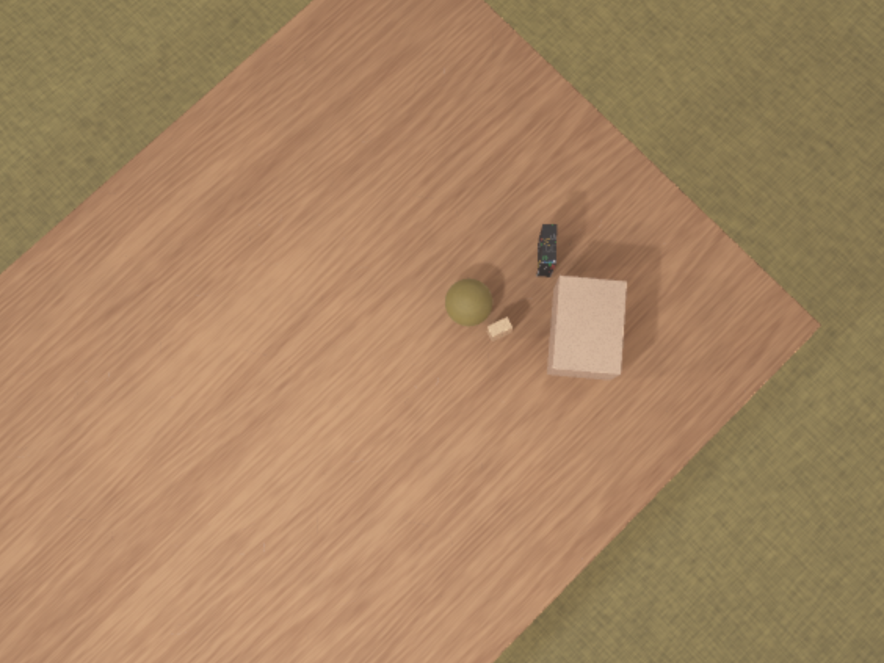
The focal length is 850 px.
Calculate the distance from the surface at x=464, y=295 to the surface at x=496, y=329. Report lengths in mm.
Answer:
Approximately 54 mm
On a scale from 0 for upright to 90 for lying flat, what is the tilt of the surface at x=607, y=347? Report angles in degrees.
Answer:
Approximately 90 degrees
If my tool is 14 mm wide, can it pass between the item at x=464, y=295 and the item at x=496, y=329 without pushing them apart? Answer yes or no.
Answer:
No
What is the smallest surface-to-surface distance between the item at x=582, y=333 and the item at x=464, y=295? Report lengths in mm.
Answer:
Approximately 72 mm
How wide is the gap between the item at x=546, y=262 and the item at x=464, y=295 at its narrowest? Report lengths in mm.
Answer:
Approximately 62 mm
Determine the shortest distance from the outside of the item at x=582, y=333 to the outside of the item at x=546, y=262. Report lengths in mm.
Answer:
Approximately 15 mm
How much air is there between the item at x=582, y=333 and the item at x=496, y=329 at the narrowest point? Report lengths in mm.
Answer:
Approximately 47 mm
